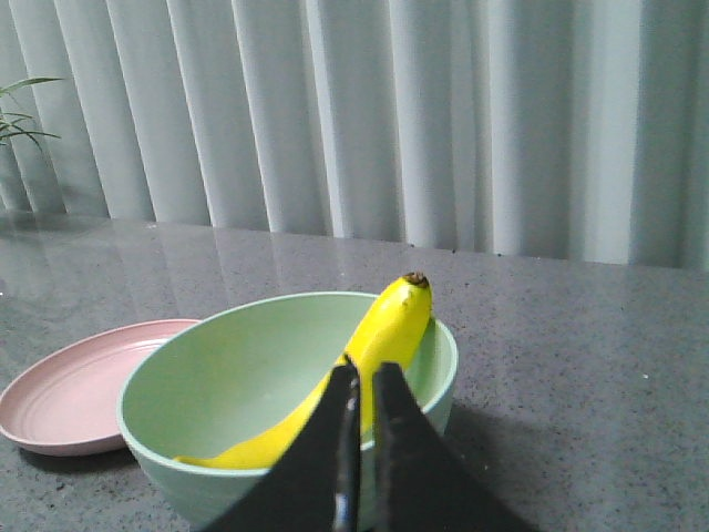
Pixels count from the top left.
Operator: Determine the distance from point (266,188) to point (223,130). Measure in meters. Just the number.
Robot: 0.121
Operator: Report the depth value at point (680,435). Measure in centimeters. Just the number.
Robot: 36.6
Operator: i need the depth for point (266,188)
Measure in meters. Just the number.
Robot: 0.894
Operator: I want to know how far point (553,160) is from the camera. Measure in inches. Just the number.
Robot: 26.1
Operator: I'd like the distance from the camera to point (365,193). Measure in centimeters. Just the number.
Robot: 81.2
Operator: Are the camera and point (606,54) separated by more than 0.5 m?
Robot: yes
